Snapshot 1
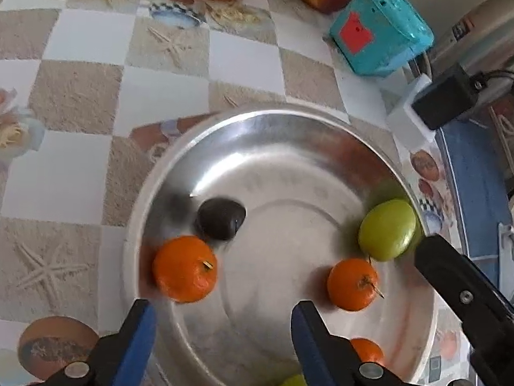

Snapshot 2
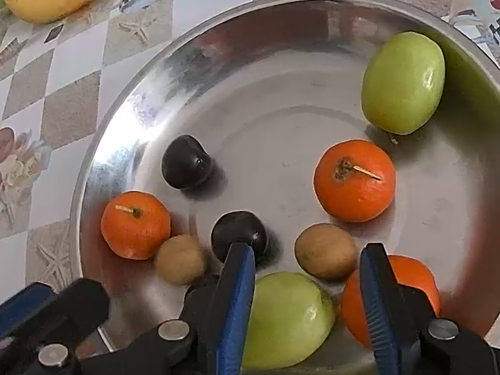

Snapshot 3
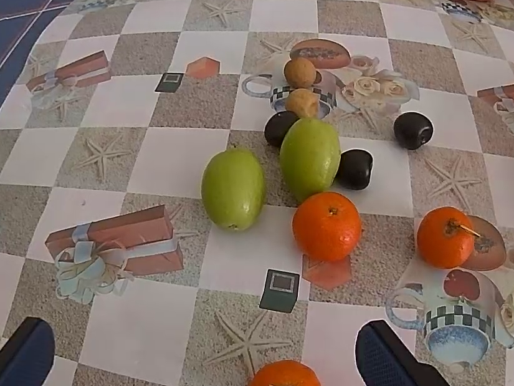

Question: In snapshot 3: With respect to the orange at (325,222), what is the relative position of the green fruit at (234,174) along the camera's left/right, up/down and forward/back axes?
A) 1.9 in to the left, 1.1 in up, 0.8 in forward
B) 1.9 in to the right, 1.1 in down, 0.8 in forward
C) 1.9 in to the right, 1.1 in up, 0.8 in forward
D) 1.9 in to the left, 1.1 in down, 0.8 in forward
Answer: A)

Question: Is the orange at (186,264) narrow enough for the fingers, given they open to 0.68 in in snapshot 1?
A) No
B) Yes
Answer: A)

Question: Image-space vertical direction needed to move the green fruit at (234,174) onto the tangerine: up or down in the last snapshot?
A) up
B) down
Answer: B)

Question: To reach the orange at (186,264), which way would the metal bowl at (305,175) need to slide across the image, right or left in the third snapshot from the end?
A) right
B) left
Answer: B)

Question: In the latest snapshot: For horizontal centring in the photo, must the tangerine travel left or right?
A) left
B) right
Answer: A)

